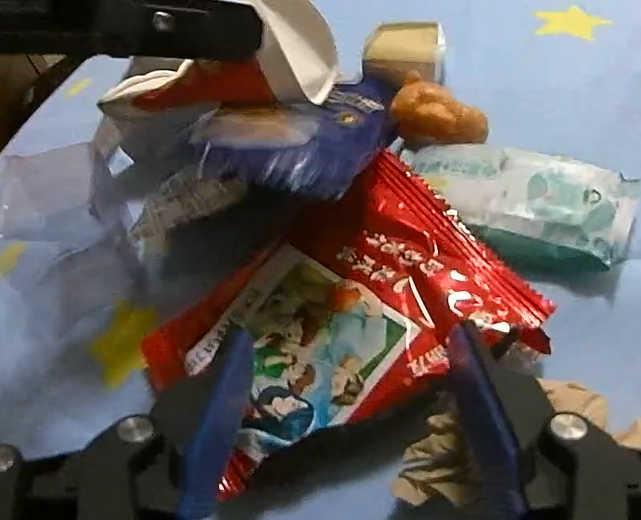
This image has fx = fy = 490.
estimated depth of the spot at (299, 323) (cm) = 14
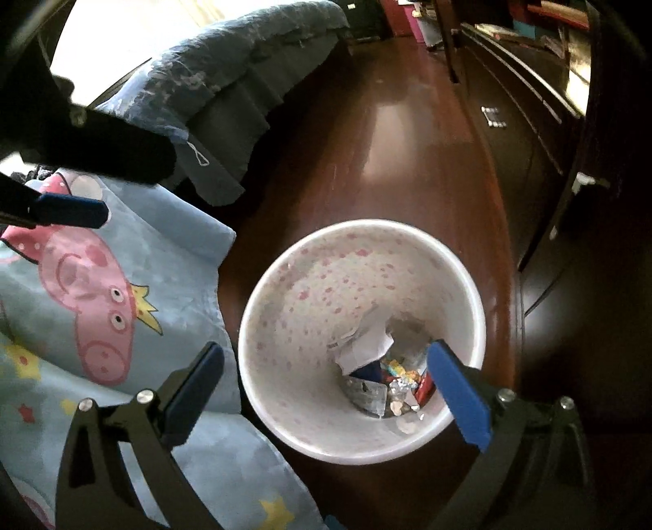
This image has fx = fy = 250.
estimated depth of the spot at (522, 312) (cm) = 30
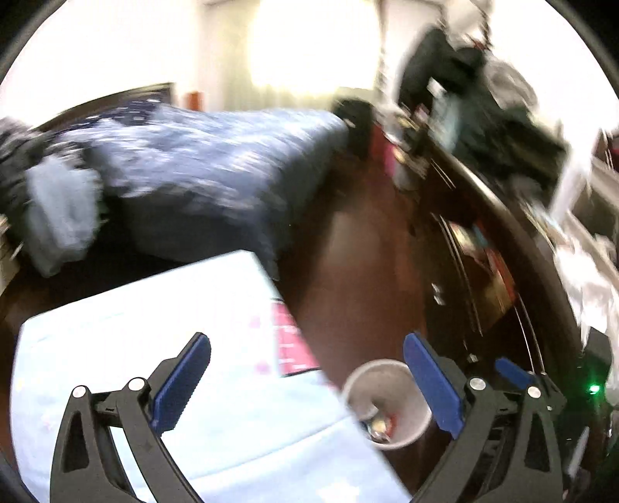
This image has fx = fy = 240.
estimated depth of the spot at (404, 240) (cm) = 138
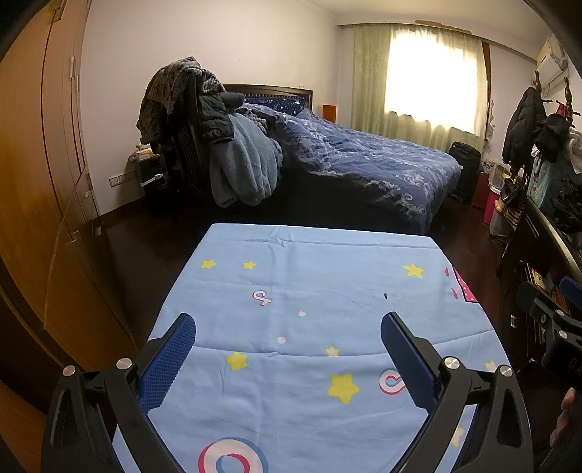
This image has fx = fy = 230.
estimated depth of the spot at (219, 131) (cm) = 69
